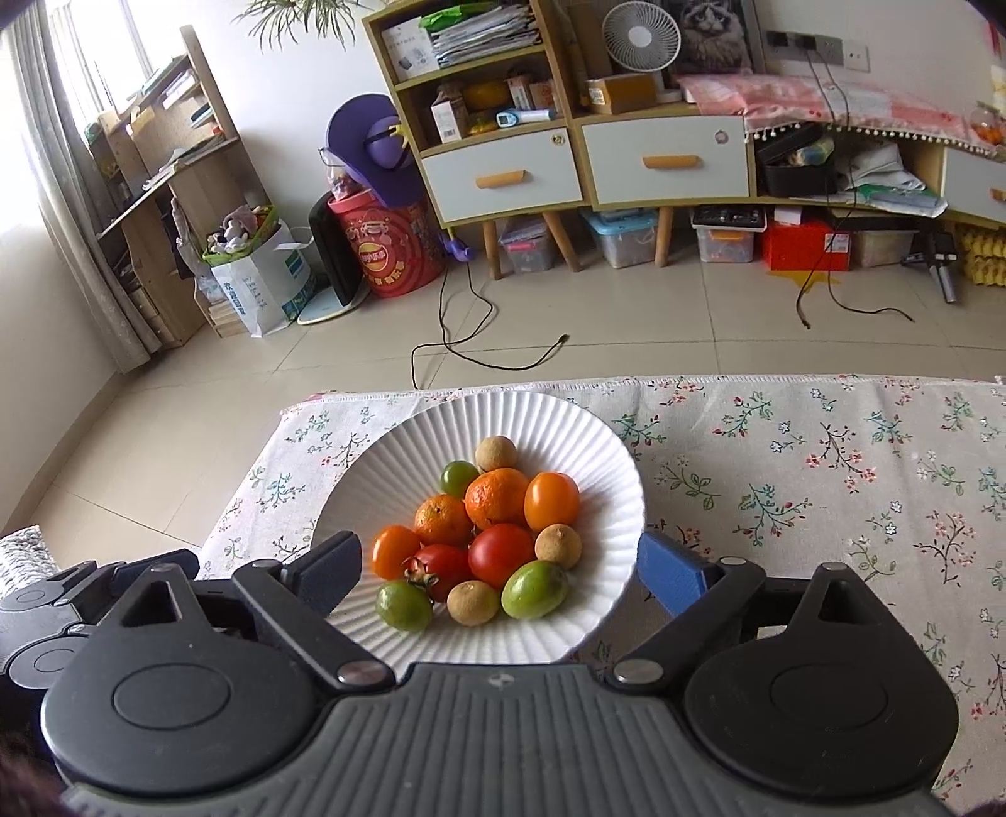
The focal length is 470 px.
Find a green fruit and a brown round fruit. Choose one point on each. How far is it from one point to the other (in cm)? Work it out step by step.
Green fruit: at (539, 586), depth ~ 20.3 cm
Brown round fruit: at (560, 545), depth ~ 21.9 cm
Offset in the image plane ~ 1.9 cm
Depth offset = 21.9 - 20.3 = 1.6 cm
Distance = sqrt(offset in the image plane**2 + depth offset**2) = sqrt(1.9**2 + 1.6**2) = 2.5 cm
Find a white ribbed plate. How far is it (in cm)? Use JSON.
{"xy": [382, 489], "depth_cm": 30.3}
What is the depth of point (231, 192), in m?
1.305
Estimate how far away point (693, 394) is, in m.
0.312
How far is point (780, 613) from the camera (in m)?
0.074
